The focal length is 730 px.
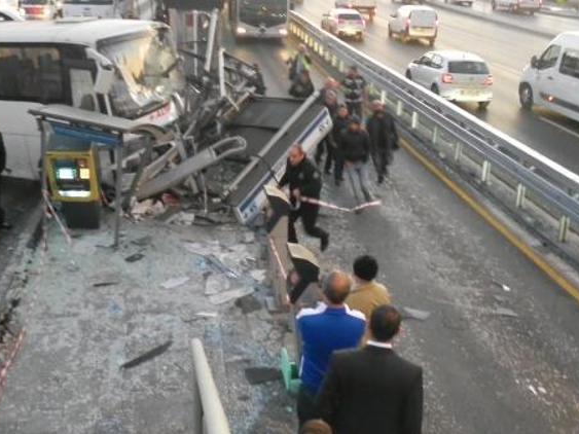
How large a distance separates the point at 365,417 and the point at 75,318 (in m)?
5.18

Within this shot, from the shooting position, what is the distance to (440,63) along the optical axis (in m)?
23.0

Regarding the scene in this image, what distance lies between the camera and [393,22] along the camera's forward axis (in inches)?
1572

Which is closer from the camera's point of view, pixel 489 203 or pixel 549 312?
pixel 549 312

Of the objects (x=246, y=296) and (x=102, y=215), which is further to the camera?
(x=102, y=215)

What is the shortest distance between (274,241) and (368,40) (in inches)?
1249

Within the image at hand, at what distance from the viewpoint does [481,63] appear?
894 inches

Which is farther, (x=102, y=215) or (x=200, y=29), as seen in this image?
(x=200, y=29)

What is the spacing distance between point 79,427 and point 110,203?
6166mm

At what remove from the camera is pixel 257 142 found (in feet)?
44.4

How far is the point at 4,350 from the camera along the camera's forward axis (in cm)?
808

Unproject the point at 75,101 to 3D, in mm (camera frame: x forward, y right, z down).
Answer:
(12158, -3600, -1948)

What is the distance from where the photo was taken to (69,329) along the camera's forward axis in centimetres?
835

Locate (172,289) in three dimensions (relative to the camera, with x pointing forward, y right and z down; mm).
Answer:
(9393, -1517, 938)

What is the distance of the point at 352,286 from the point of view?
622 cm

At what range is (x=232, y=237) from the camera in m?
11.3

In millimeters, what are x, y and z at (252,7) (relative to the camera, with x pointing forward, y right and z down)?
(34333, -1747, -9857)

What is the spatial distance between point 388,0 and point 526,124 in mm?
47573

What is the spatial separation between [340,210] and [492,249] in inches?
110

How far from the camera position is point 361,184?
12989mm

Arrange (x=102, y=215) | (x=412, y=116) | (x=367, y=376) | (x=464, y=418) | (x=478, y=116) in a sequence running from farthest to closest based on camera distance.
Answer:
(x=478, y=116) > (x=412, y=116) > (x=102, y=215) > (x=464, y=418) > (x=367, y=376)

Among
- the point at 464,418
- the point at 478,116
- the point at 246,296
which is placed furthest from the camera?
the point at 478,116

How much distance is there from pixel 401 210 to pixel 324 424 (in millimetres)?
9360
